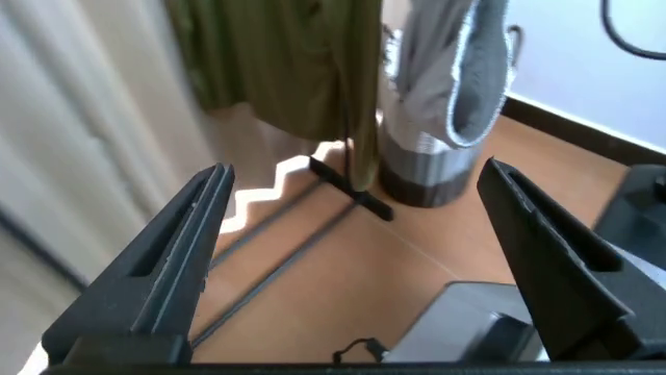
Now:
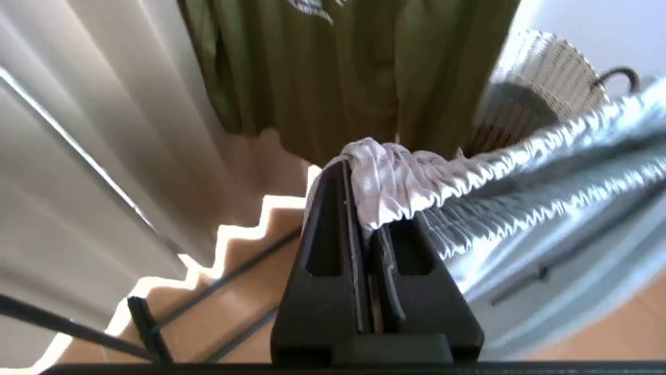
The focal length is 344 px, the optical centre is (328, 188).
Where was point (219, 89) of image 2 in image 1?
[195, 65]
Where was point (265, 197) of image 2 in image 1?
[245, 191]
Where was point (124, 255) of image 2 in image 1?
[113, 246]
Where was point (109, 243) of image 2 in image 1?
[99, 230]
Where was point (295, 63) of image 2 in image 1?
[257, 25]
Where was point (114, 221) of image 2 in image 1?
[105, 201]
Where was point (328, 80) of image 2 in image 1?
[286, 37]
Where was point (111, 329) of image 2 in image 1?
hidden
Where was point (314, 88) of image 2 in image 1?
[276, 46]
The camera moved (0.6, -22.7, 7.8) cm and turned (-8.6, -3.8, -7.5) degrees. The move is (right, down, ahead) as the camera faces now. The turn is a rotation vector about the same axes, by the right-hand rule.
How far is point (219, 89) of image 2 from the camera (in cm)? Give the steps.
In image 1: (195, 65)
Lens distortion: small
With the camera's turn undone = (195, 65) rotated by (8.6, 3.8, 7.5) degrees = (233, -9)
Parallax in y = -9 - 89 = -98 px
Pixels from centre = -9 - 188 = -197 px
Depth = (focal length · move down - pixels from centre · move ahead) / parallax = (344 · (-22.7) - (-197) · 7.8) / (-98) = (-7808.8 - (-1536.6)) / (-98) = -6272.2 / (-98) = 64.0 cm
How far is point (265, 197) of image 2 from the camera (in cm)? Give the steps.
In image 1: (245, 191)
Lens distortion: small
With the camera's turn undone = (245, 191) rotated by (8.6, 3.8, 7.5) degrees = (272, 130)
Parallax in y = 130 - 197 = -67 px
Pixels from centre = 130 - 188 = -58 px
Depth = (focal length · move down - pixels from centre · move ahead) / parallax = (344 · (-22.7) - (-58) · 7.8) / (-67) = (-7808.8 - (-452.4)) / (-67) = -7356.4 / (-67) = 109.8 cm
